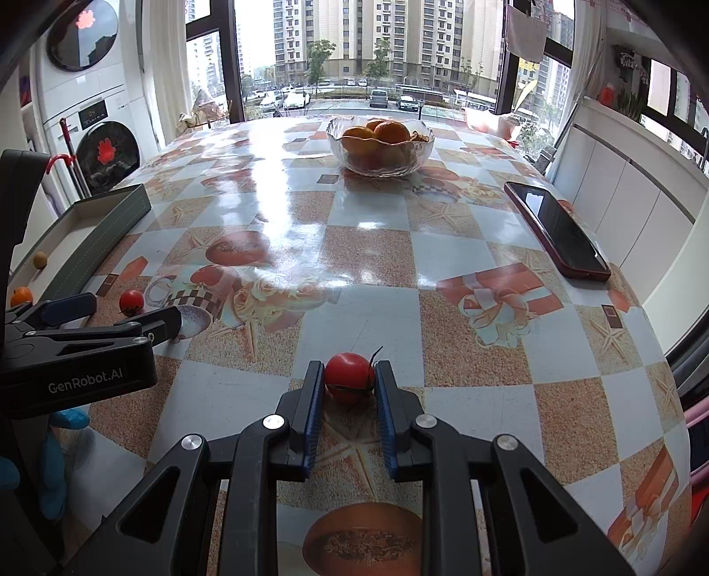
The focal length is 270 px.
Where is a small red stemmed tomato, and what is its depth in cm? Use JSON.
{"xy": [349, 376], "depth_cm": 11.2}
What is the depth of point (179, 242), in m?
0.204
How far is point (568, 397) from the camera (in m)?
0.113
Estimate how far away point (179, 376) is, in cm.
12.5
